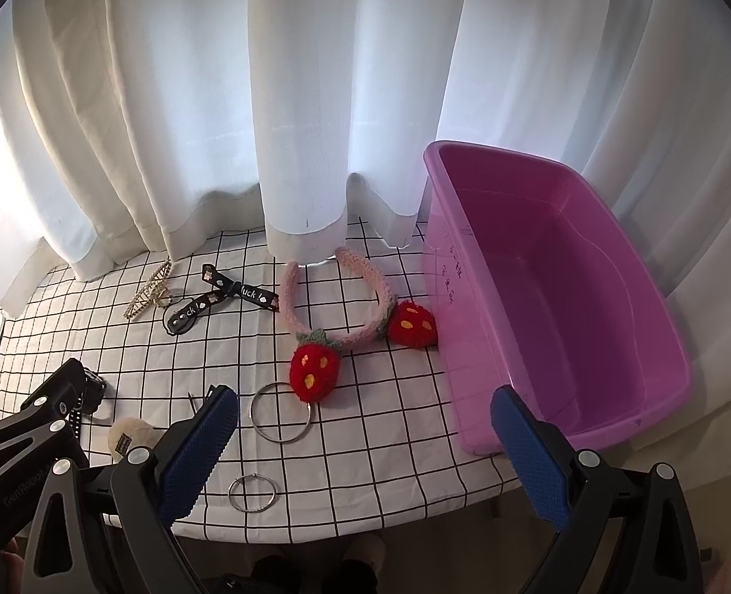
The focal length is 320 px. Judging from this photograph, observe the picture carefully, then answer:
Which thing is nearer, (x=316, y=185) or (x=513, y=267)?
(x=316, y=185)

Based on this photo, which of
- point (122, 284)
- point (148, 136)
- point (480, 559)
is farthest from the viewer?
point (480, 559)

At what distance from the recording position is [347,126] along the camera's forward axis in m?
0.33

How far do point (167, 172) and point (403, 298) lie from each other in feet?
1.20

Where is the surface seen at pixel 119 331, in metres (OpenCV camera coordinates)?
(-0.367, 0.048, 0.364)

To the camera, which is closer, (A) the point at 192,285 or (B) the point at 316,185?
(B) the point at 316,185

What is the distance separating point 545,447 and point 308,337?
1.023ft

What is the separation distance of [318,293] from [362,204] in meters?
0.17

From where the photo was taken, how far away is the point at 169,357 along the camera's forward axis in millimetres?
354

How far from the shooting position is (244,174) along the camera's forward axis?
412 millimetres

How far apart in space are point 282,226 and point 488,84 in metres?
0.33

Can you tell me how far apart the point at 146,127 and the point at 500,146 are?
1.544 feet

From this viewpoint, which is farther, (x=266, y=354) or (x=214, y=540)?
(x=266, y=354)

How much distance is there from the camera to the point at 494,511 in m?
0.87

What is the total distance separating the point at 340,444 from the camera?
0.32 meters

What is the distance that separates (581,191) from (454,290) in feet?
0.88

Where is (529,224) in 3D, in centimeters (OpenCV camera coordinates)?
(25.7, -11.6, 44.3)

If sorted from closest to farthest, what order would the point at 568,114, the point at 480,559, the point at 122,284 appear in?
the point at 568,114, the point at 122,284, the point at 480,559

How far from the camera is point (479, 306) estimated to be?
214 millimetres

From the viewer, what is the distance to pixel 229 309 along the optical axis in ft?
1.32

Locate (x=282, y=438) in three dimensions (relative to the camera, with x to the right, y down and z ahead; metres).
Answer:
(-0.091, 0.155, 0.314)

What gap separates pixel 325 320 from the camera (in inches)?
16.04

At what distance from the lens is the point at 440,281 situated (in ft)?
1.17
